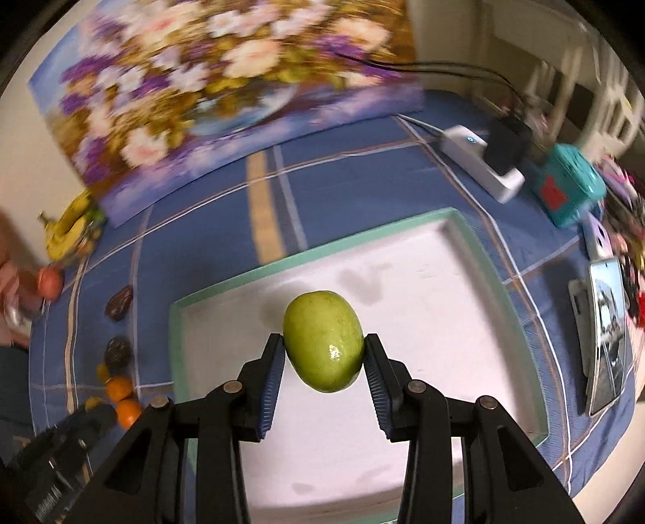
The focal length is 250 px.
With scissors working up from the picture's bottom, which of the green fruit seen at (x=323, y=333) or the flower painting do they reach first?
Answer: the green fruit
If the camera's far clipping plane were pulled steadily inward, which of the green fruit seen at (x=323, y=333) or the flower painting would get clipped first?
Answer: the flower painting
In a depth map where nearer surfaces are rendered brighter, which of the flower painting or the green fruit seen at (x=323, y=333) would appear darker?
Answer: the flower painting
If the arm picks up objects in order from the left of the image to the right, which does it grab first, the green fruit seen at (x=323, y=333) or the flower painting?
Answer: the flower painting
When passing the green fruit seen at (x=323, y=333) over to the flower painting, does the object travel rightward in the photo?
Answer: no
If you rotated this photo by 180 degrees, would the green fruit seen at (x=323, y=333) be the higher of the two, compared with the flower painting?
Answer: yes
